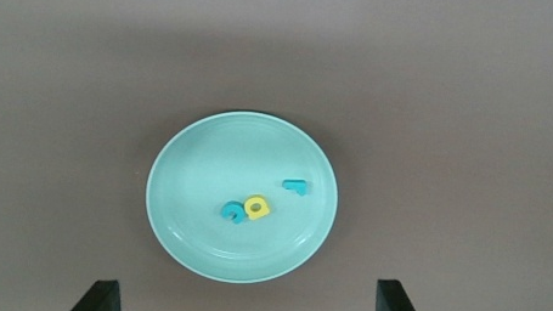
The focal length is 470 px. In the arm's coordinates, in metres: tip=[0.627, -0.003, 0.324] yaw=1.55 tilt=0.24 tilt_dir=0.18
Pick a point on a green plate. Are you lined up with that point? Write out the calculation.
Green plate: at (215, 164)
Where the gripper would land: (251, 73)
Offset right in the image ≈ -0.041 m
Offset up in the image ≈ -0.096 m
Image right, in the arm's axes = (cos(yaw), sin(yaw)) = (cos(1.55), sin(1.55)) = (0.021, 1.000)
Image up, in the arm's axes = (-sin(yaw), cos(yaw)) = (-1.000, 0.021)
Move = offset right * image right + offset up * image up = -0.041 * (0.021, 1.000) + (-0.096) * (-1.000, 0.021) = (0.095, -0.043) m
Goal = tip + move = (0.627, -0.003) + (0.095, -0.043) = (0.722, -0.046) m
Length of the move = sqrt(0.095^2 + (-0.043)^2) = 0.104 m
Lined up (within 0.02 m)? 0.104 >= 0.02, so no
